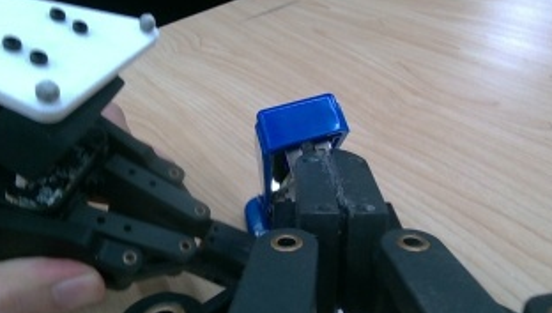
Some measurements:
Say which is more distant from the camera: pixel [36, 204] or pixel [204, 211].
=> pixel [204, 211]
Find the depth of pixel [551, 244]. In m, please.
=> 0.192 metres
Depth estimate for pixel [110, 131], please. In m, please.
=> 0.172 metres
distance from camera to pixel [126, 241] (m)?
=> 0.149 metres
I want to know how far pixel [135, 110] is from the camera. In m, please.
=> 0.348 metres
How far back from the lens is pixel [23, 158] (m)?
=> 0.126 metres
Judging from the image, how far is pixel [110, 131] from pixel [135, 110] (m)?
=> 0.186 metres
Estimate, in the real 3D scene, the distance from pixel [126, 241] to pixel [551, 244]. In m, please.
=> 0.206 metres
